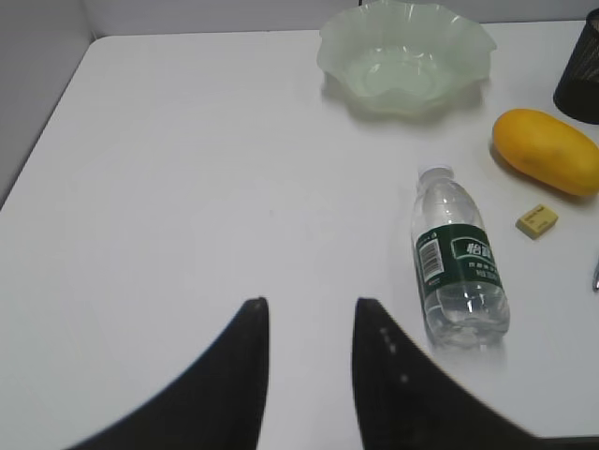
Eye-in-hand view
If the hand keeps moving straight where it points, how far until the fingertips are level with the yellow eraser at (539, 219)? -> 0.301 m.
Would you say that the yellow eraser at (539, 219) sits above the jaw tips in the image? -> Yes.
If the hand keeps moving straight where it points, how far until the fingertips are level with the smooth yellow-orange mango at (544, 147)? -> 0.342 m.
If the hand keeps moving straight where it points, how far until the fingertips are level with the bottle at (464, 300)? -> 0.193 m.
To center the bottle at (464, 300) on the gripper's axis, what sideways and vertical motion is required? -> Right 0.116 m / down 0.108 m.
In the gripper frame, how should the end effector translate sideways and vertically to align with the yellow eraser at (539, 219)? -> Right 0.218 m / down 0.088 m.
